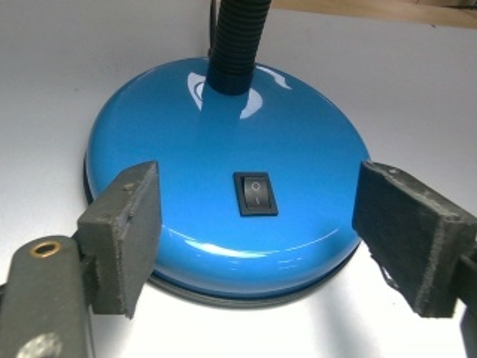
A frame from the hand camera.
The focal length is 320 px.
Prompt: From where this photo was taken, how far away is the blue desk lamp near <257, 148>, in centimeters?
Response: 15.0 centimeters.

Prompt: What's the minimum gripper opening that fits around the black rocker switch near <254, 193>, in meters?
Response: 0.015 meters.

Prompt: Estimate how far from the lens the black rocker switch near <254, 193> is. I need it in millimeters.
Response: 133 millimeters.

